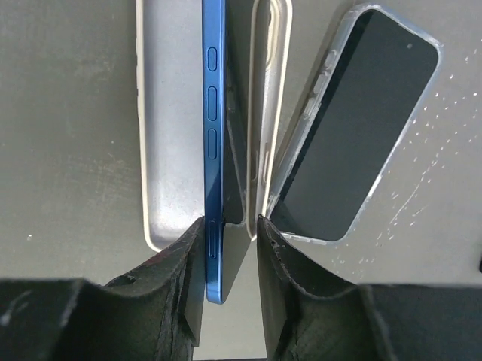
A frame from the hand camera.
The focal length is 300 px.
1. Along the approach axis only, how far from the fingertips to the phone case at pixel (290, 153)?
approx. 5 centimeters
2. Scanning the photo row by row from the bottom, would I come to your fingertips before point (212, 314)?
no
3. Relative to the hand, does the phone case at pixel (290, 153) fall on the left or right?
right
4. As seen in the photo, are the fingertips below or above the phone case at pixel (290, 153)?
below
